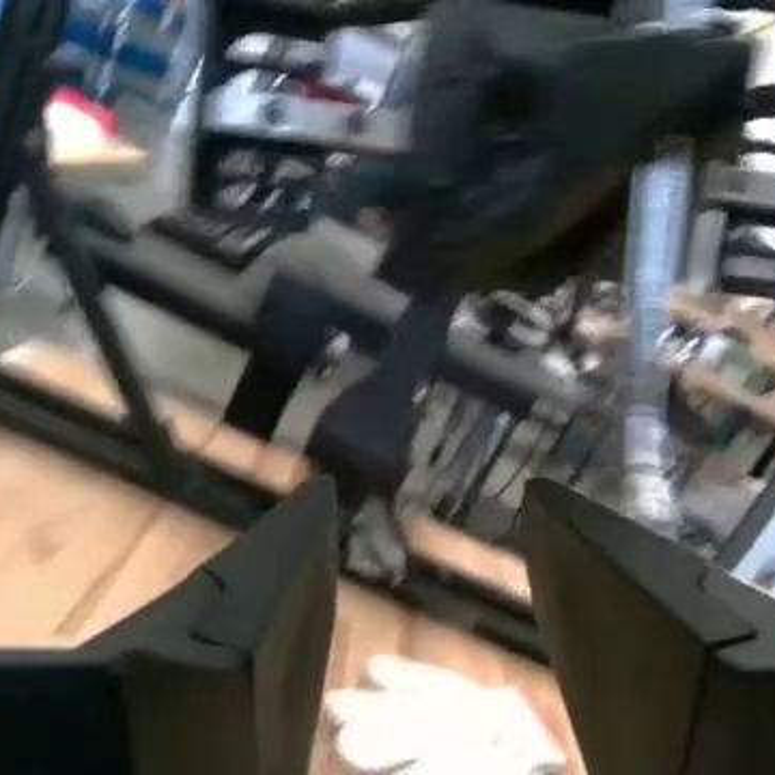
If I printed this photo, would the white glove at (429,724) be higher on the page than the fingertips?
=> no
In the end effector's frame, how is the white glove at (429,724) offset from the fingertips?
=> right: 31 mm, then down: 329 mm, then forward: 274 mm
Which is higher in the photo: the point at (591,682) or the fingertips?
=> the fingertips
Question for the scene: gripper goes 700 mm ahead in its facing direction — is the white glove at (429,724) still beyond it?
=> no
